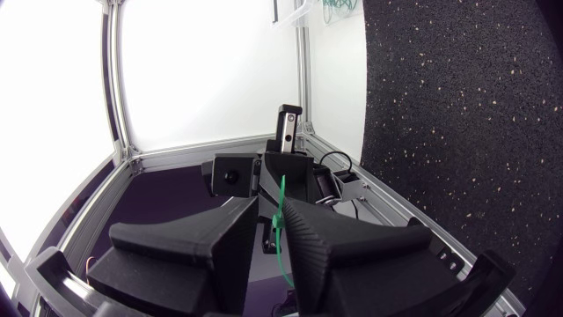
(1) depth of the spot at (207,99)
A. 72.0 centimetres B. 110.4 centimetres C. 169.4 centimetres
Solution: A
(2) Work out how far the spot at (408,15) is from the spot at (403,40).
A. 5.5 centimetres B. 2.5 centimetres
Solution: A
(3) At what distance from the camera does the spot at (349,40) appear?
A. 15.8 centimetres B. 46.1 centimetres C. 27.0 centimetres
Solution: B
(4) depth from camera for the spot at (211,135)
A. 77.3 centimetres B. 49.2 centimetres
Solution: A
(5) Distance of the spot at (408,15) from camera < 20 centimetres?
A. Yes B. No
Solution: B
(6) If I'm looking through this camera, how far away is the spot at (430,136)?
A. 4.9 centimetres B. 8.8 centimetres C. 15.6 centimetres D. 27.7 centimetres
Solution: D
